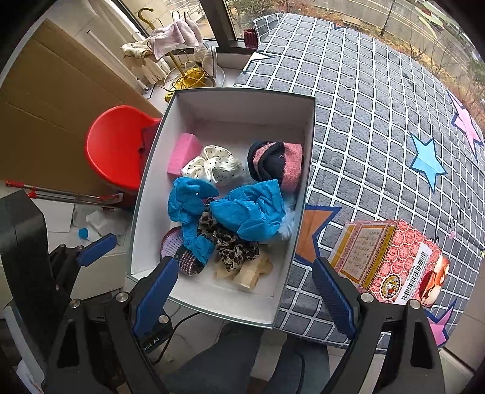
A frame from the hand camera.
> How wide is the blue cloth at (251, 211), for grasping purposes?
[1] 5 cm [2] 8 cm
2
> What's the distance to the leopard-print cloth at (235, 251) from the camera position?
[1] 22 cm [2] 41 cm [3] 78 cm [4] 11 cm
1
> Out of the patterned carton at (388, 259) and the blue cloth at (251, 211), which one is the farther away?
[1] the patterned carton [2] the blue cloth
2
